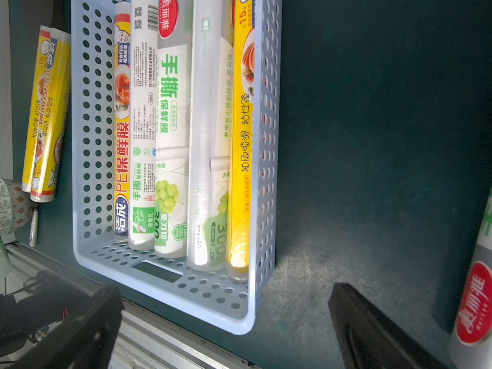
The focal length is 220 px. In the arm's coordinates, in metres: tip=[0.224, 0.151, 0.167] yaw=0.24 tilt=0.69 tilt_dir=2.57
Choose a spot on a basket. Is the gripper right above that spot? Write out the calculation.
Basket: at (204, 294)
Going straight down, the gripper lands at: (295, 229)
Error right in the picture ≈ -0.067 m
Error up in the picture ≈ -0.051 m
Picture right, in the arm's axes = (cos(yaw), sin(yaw)) = (cos(0.24), sin(0.24)) = (0.971, 0.238)
Picture up, in the arm's axes = (-sin(yaw), cos(yaw)) = (-0.238, 0.971)
Move = error right × picture right + error up × picture up = -0.067 × (0.971, 0.238) + (-0.051) × (-0.238, 0.971) = (-0.053, -0.065) m
Goal = tip + move = (0.224, 0.151) + (-0.053, -0.065) = (0.171, 0.086) m
Distance to move = √((-0.053)² + (-0.065)²) = 0.084 m
Lined up (within 0.02 m)? 0.084 ≥ 0.02, so no
